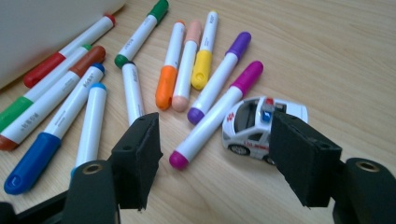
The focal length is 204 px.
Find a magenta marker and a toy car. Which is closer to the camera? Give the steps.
Magenta marker: at (217, 114), depth ≈ 17.4 cm
Toy car: at (261, 124), depth ≈ 13.8 cm
Depths: 13.8 < 17.4
Answer: toy car
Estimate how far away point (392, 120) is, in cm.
18.1
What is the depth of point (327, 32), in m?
0.256
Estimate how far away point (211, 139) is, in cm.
17.6
